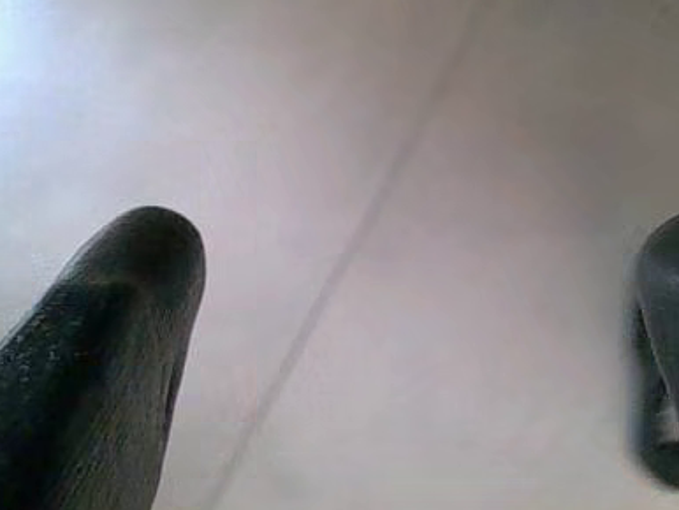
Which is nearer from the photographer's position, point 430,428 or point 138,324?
point 138,324

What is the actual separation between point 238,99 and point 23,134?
0.182 metres

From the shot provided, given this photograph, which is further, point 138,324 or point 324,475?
point 324,475

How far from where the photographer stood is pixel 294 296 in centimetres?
58.4

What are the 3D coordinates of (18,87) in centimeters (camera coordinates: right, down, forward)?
(-26.1, -13.7, 59.2)

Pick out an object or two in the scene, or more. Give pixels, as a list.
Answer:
- pale tiled floor (387, 30)

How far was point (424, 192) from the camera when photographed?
55.7 cm

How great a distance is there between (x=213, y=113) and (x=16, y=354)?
523 millimetres

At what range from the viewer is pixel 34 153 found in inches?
23.47

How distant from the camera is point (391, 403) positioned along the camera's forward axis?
1.914 ft

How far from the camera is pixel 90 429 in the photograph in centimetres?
6.4

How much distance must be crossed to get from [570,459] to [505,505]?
64mm

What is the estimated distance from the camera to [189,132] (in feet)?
1.886

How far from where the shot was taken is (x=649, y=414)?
0.545 m

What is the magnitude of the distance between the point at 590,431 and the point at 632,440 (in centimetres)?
3.3

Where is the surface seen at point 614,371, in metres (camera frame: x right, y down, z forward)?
(0.214, 0.091, 0.552)

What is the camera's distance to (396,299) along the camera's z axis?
572 mm
